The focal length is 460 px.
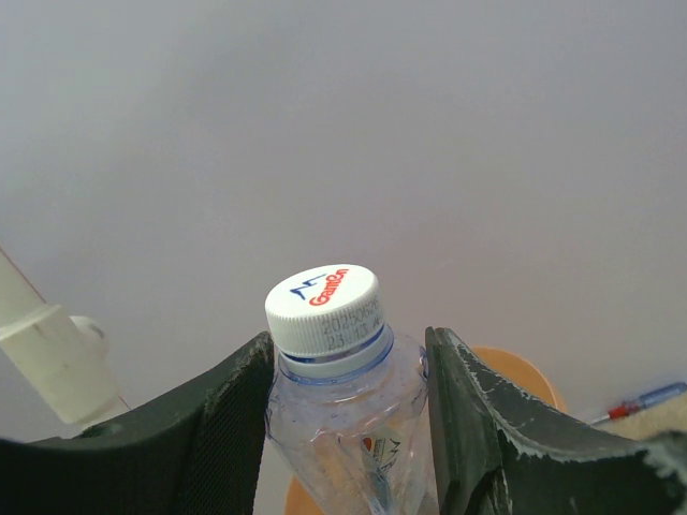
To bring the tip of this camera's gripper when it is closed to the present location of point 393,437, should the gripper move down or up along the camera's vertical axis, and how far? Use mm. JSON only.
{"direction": "down", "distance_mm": 24}

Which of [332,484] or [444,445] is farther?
[332,484]

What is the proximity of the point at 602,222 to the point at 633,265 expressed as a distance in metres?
0.068

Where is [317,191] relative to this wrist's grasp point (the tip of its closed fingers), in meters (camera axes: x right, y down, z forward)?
(-0.033, -0.099, 0.370)

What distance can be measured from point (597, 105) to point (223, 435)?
1.689ft

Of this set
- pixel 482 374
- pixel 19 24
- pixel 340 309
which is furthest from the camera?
pixel 19 24

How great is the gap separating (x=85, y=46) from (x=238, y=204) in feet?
0.713

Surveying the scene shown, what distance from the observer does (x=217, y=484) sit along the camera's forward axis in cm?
8.1

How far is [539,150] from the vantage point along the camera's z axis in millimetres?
484

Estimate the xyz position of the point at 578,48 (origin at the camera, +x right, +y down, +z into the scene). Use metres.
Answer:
(0.240, -0.213, 0.450)

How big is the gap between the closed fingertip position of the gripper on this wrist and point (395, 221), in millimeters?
383

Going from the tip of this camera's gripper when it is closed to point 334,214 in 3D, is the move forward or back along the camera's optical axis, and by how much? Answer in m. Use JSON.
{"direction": "forward", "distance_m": 0.376}

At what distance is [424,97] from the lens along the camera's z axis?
1.568 feet

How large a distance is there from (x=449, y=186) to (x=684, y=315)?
335 millimetres

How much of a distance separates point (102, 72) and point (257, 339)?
48.1cm

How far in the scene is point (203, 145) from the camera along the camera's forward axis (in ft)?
1.686

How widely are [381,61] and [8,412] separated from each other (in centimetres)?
64.6

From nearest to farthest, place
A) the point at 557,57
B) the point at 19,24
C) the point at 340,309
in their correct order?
the point at 340,309 < the point at 557,57 < the point at 19,24

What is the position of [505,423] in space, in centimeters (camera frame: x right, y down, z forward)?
(2.6, 2.7, 7.3)

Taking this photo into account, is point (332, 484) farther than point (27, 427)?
No

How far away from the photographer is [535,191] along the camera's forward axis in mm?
496

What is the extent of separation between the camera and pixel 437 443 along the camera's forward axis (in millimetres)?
113

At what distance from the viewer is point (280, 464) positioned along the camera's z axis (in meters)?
0.626

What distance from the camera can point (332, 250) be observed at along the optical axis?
21.18 inches

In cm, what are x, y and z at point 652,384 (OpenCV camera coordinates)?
(39.6, 16.4, 55.4)

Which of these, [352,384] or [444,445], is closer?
[444,445]

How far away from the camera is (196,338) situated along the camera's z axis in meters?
0.583
